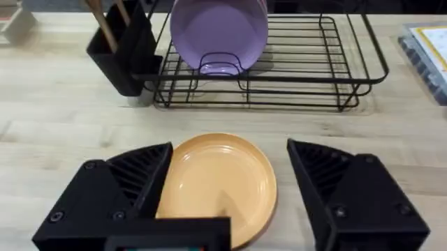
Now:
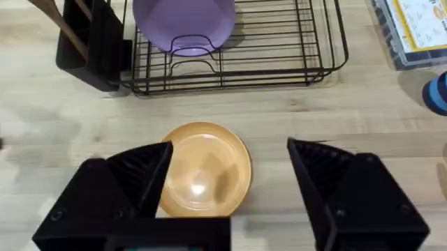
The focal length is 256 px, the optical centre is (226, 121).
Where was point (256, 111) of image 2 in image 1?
[284, 132]
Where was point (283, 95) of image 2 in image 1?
[314, 118]
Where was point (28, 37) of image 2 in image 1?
[67, 52]
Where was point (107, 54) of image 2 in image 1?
[138, 57]
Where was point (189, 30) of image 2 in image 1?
[220, 48]
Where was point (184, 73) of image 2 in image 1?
[209, 91]
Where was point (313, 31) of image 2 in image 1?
[343, 62]
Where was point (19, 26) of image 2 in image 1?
[62, 43]
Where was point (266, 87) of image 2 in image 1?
[295, 110]
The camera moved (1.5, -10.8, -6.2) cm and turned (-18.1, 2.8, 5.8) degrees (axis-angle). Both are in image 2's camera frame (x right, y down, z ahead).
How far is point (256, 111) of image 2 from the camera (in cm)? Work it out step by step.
In image 1: (284, 132)
Lens distortion: small
With the camera's turn undone = (284, 132) rotated by (18.1, -2.8, -5.8) degrees = (270, 44)
Parallax in y = 44 - 111 = -67 px
Pixels from centre = 44 - 121 = -77 px
Depth = (focal length · move down - pixels from centre · move ahead) / parallax = (256 · (-10.8) - (-77) · (-6.2)) / (-67) = (-2764.8 - 477.4) / (-67) = -3242.2 / (-67) = 48.4 cm
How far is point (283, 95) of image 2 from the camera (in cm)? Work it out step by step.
In image 1: (314, 118)
Lens distortion: small
With the camera's turn undone = (314, 118) rotated by (18.1, -2.8, -5.8) degrees = (300, 26)
Parallax in y = 26 - 95 = -69 px
Pixels from centre = 26 - 121 = -95 px
Depth = (focal length · move down - pixels from centre · move ahead) / parallax = (256 · (-10.8) - (-95) · (-6.2)) / (-69) = (-2764.8 - 589) / (-69) = -3353.8 / (-69) = 48.6 cm
